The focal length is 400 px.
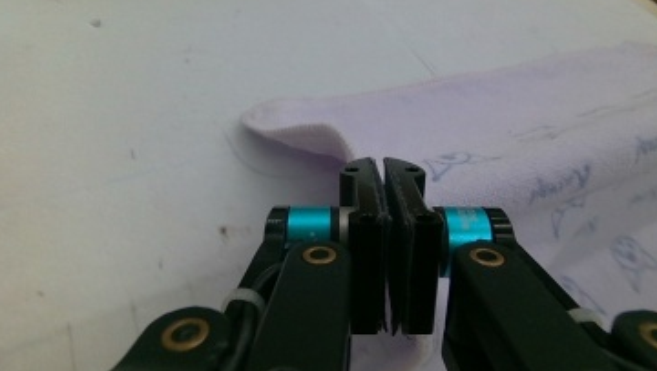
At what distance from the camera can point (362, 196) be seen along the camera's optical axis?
9.0 cm

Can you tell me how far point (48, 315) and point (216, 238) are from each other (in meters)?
0.061

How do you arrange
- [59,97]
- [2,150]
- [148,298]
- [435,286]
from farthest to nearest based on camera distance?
[59,97] > [2,150] > [148,298] > [435,286]

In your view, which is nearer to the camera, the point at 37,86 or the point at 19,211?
the point at 19,211

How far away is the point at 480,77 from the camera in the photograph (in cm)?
27.0

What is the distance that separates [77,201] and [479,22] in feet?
1.012

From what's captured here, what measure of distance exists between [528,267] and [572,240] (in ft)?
0.515

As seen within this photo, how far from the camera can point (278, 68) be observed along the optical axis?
9.27 inches

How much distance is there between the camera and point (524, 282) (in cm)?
6.4

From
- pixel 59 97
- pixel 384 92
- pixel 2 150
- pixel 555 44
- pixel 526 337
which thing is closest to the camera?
pixel 526 337

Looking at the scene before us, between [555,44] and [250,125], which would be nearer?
[250,125]

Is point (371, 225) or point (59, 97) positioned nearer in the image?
point (371, 225)

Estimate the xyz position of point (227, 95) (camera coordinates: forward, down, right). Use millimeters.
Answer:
(214, -48, -54)

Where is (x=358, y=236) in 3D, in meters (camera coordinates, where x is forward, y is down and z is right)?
(0.082, 0.010, 0.006)

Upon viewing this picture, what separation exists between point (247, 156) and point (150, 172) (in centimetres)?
4.3

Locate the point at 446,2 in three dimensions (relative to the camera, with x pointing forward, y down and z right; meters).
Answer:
(0.328, -0.155, 0.100)

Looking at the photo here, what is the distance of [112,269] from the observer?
15.1 centimetres

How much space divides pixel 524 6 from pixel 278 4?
0.236 metres

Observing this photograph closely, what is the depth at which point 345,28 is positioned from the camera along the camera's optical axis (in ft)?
0.902

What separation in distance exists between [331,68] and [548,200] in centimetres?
14.4

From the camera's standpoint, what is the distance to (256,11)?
26.5 cm

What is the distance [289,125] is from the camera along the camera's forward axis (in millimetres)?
204

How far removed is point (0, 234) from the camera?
0.492ft
